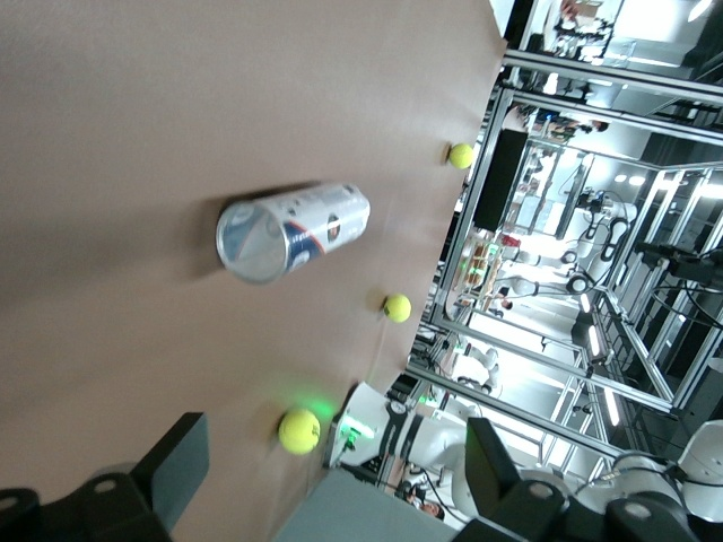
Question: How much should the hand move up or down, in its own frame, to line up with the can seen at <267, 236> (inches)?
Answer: 3.0 up

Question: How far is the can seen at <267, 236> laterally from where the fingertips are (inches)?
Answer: 3.1 left

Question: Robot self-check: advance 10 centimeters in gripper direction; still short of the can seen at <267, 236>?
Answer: Yes

